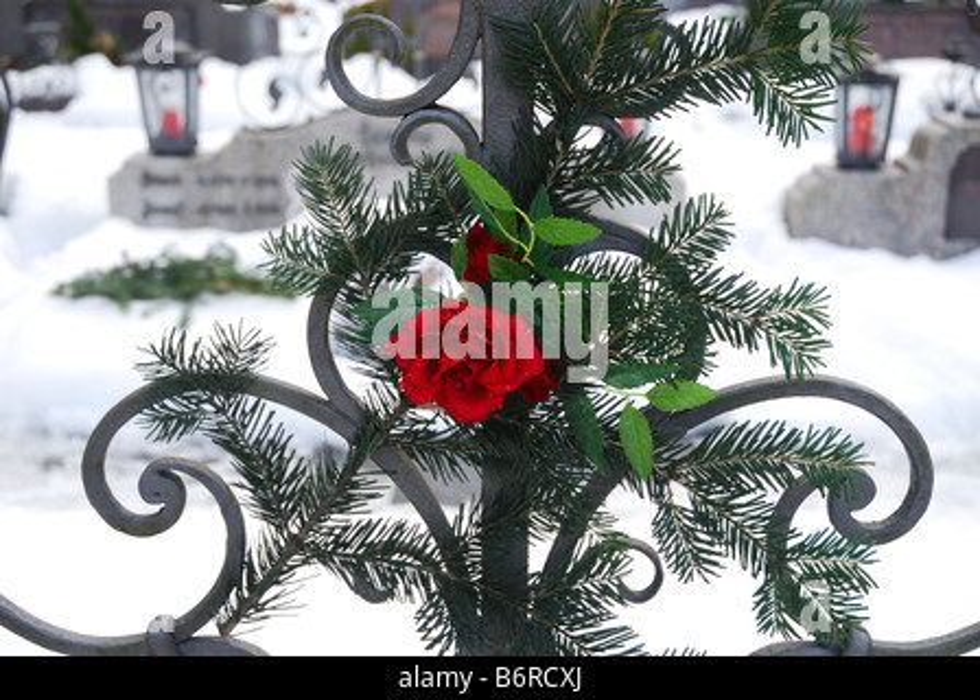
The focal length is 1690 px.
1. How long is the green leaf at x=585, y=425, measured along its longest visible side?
0.053 meters.
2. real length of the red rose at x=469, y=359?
I'd say 0.108 meters.
